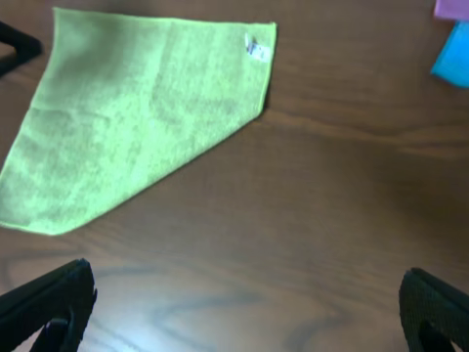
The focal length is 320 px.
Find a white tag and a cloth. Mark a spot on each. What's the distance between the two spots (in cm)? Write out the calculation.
White tag: pixel (260, 52), depth ≈ 39.4 cm
Cloth: pixel (153, 83), depth ≈ 39.8 cm
Gap in the image plane ≈ 13.9 cm
Depth gap = 39.8 - 39.4 = 0.4 cm
Distance = √(gap in the image plane² + depth gap²) = √(13.9² + 0.4²) = 13.9 cm
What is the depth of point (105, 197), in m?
0.36
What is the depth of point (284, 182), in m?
0.34
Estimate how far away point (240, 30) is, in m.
0.41
